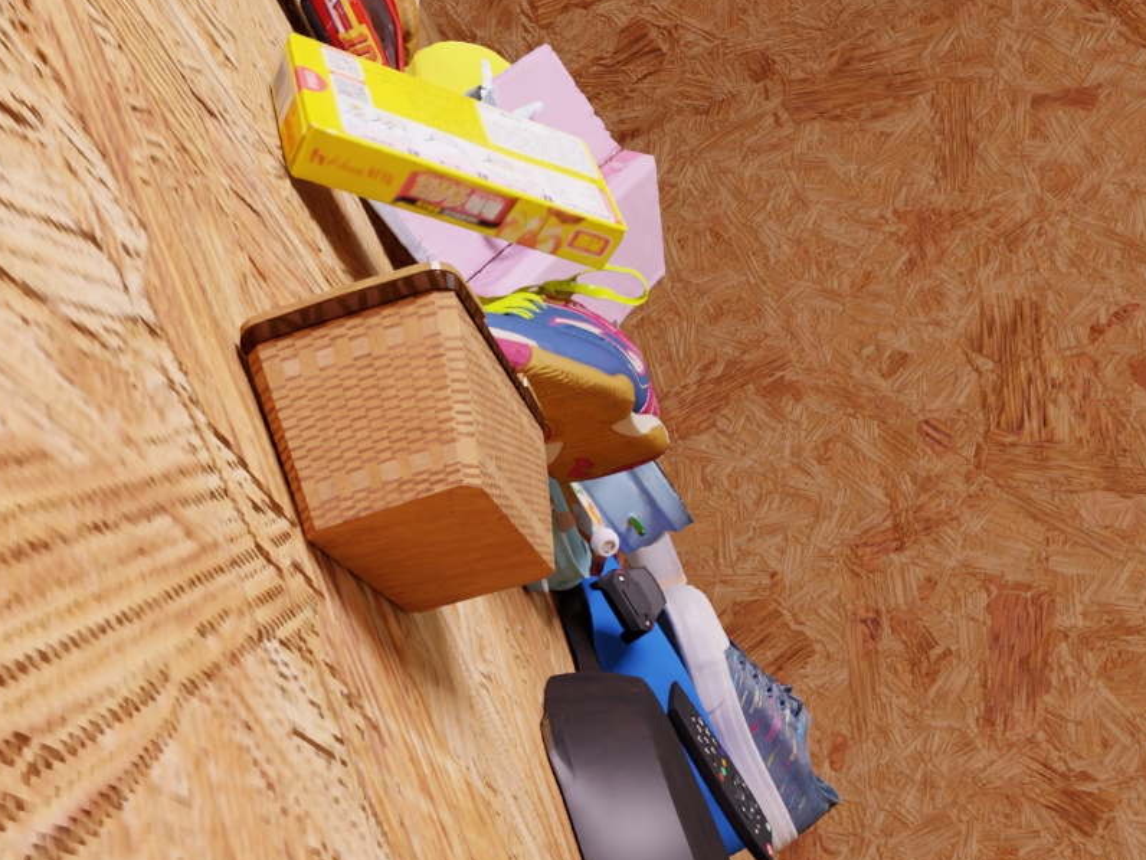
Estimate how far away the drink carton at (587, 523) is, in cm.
80.2
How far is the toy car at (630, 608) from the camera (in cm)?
78.1
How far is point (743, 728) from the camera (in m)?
0.936
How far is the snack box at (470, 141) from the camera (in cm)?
57.6
